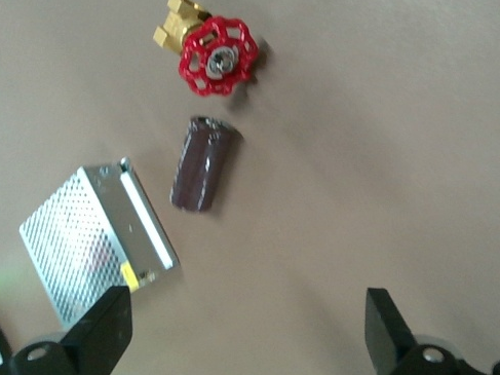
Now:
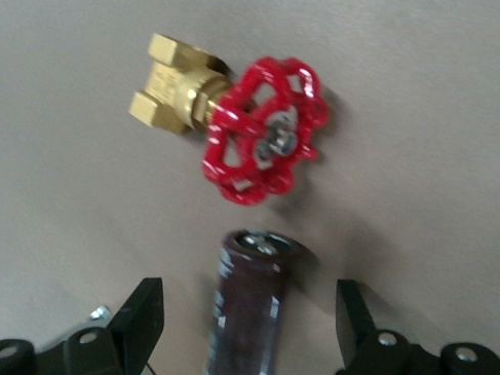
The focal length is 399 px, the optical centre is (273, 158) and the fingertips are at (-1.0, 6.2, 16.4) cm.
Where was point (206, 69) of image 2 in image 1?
[196, 18]
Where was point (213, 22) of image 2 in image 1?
out of view
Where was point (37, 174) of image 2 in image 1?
[97, 70]
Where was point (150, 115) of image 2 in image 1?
[163, 41]
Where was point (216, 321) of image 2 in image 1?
[180, 161]
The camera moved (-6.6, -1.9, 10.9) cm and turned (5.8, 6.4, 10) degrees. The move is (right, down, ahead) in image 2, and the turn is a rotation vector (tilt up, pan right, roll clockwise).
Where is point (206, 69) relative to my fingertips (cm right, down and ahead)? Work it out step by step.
In image 1: (196, 18)
Lens distortion: small
Corrected for the turn = (196, 18) rotated by (-5.8, -6.4, -10) degrees = (132, 77)
Parallax in x = 132 - 206 = -74 px
Pixels from centre = 132 - 273 = -141 px
Depth = (focal length × move right - pixels from centre × move ahead) / parallax = (399 × (-6.6) - (-141) × 10.9) / (-74) = (-2633.4 - (-1536.9)) / (-74) = -1096.5 / (-74) = 14.8 cm
Right of the camera = (x - centre x) × depth / focal length = (206 - 273) × 14.8 / 399 = -2.5 cm
Down from the camera = (y - centre y) × depth / focal length = (69 - 158) × 14.8 / 399 = -3.3 cm
From the fingertips = (right, down, depth) - fingertips = (-2.5, -3.3, 14.8) - (-1.0, 6.2, 16.4) = (-1.5, -9.5, -1.6) cm
Is that point where the fingertips would close? no
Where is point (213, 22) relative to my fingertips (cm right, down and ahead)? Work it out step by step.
In image 1: out of view, so can't triangulate
Depth by eye ≈ 16.6 cm
Right of the camera = (x - centre x) × depth / focal length = (213 - 273) × 16.6 / 399 = -2.5 cm
Down from the camera = (y - centre y) × depth / focal length = (22 - 158) × 16.6 / 399 = -5.7 cm
From the fingertips = (right, down, depth) - fingertips = (-2.5, -5.7, 16.6) - (-1.0, 6.2, 16.4) = (-1.5, -11.9, 0.2) cm
Is that point where the fingertips would close? no
